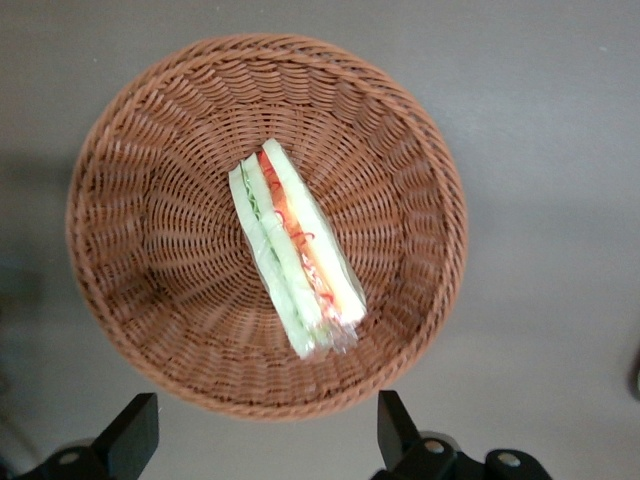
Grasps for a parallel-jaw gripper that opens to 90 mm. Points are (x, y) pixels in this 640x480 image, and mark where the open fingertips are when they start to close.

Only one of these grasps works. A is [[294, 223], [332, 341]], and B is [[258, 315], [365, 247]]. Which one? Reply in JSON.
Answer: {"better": "B", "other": "slips"}

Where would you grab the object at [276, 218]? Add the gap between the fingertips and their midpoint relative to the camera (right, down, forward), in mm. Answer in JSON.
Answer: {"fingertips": [[251, 301], [354, 232]], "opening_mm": 83, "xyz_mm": [-14, 15, 255]}

